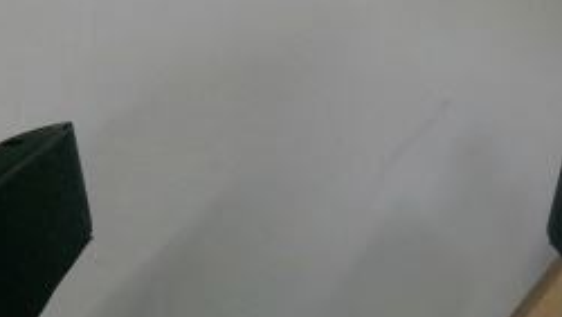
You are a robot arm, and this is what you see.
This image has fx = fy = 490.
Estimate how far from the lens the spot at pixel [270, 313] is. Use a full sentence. In camera coordinates, the spot at pixel [270, 313] has a depth of 11.4 cm.
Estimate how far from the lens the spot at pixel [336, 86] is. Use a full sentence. In camera coordinates, the spot at pixel [336, 86] has a depth of 14.0 cm.
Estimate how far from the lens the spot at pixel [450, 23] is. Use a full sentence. In camera coordinates, the spot at pixel [450, 23] has a depth of 14.7 cm.
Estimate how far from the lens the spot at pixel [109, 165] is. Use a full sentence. In camera coordinates, the spot at pixel [109, 165] has a depth of 13.4 cm.
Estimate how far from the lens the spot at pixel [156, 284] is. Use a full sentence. In camera coordinates, the spot at pixel [156, 284] has a depth of 11.9 cm.
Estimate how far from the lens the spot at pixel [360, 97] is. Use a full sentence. In camera coordinates, the spot at pixel [360, 97] has a depth of 13.8 cm.
